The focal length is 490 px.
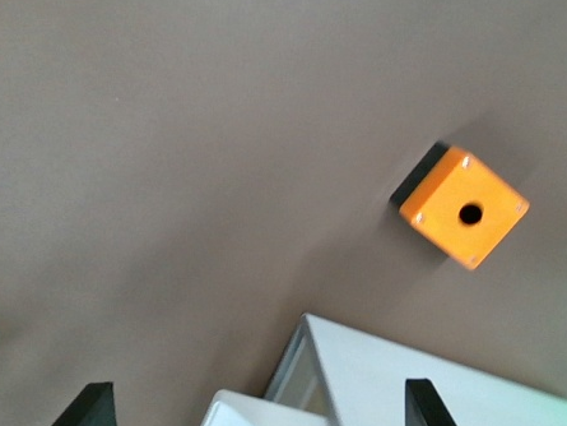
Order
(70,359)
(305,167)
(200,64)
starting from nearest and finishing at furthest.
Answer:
(200,64)
(305,167)
(70,359)

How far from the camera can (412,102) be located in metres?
0.438

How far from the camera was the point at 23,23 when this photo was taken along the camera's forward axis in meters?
0.390

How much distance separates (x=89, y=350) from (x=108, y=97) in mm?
249

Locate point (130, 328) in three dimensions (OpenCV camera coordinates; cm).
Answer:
(-15.0, 11.4, 48.8)

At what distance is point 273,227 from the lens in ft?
1.526

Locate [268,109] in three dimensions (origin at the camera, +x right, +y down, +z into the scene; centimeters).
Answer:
(-1.3, -9.0, 42.8)

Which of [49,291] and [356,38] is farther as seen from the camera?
[49,291]

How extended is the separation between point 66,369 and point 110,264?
0.126 metres

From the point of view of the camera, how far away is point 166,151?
43.3 cm

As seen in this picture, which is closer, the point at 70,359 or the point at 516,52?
the point at 516,52

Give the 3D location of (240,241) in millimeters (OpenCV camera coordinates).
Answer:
(-41, 27, 467)

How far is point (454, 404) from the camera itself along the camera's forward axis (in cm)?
43.3

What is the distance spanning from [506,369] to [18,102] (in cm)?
55.7

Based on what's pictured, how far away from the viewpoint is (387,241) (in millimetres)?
480

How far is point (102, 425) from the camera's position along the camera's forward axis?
0.141 m

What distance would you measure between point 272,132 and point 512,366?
378 mm

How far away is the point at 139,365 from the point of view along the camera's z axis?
0.502 metres

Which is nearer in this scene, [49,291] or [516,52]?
[516,52]

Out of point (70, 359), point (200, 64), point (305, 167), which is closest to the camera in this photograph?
point (200, 64)

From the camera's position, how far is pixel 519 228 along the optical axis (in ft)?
1.605

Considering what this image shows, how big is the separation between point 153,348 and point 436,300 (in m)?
0.292

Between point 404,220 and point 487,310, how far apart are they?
145 millimetres
